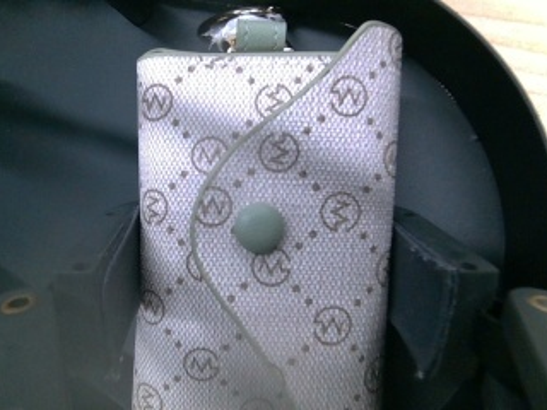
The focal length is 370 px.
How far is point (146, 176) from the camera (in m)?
0.085
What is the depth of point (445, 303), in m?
0.065
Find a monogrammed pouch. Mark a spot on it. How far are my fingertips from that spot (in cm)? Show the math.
Where the fingertips would meet: at (251, 226), depth ~ 11.2 cm
Monogrammed pouch: at (270, 222), depth ~ 7.7 cm
Ahead = object depth - fingertip depth = 7.7 - 11.2 = -3.5 cm
Right of the fingertips ~ 0.1 cm
Down from the fingertips ~ -0.3 cm
Total distance = sqrt(ahead**2 + right**2 + down**2) = sqrt((-3.5)**2 + 0.1**2 + (-0.3)**2) = 3.5 cm
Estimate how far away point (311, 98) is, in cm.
7.5
